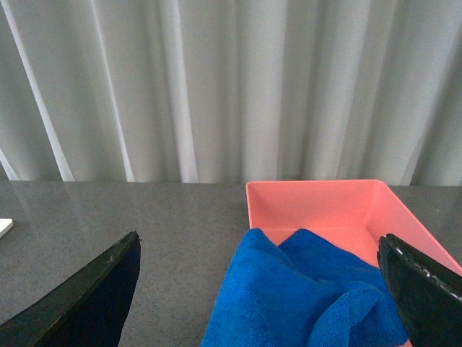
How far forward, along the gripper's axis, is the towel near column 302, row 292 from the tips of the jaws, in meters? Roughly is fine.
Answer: 0.13 m.
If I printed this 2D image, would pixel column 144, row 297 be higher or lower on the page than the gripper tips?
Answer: In the 2D image, pixel column 144, row 297 appears lower than the gripper tips.
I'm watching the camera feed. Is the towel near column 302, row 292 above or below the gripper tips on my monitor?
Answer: In the photo, the towel near column 302, row 292 is below the gripper tips.
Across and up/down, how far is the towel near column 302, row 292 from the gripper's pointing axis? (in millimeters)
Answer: It's 68 mm right and 193 mm down.
